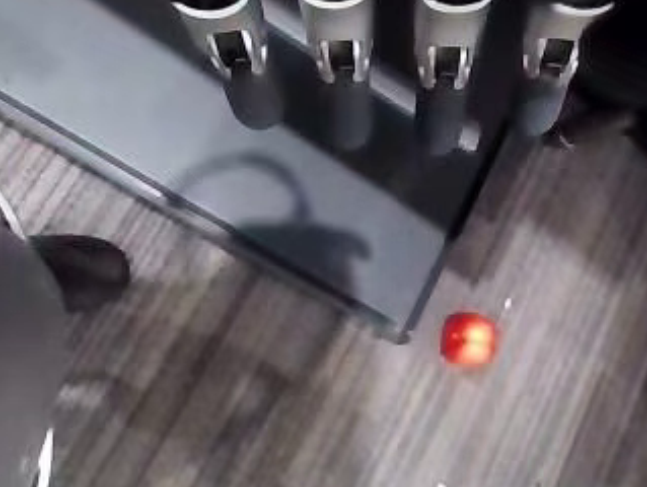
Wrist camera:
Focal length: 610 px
### What's the camera depth reading for the spot at pixel (x=218, y=449) (mm)? Format: JSON
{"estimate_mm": 589}

### What's the straight distance from the spot at pixel (x=550, y=193) over to the spot at pixel (x=611, y=82) (mm)? Format: JSON
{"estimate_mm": 667}

### Compare the spot at pixel (x=530, y=244) with the spot at pixel (x=426, y=55): which one is closer to the camera? Format: JSON
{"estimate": "spot at pixel (x=426, y=55)"}

### What's nearer the camera in this picture, the spot at pixel (x=611, y=82) or the spot at pixel (x=550, y=193)? Format: JSON
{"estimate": "spot at pixel (x=611, y=82)"}

### What's farther from the viewpoint: the spot at pixel (x=262, y=386) or the spot at pixel (x=368, y=114)? Format: JSON
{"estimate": "spot at pixel (x=262, y=386)"}

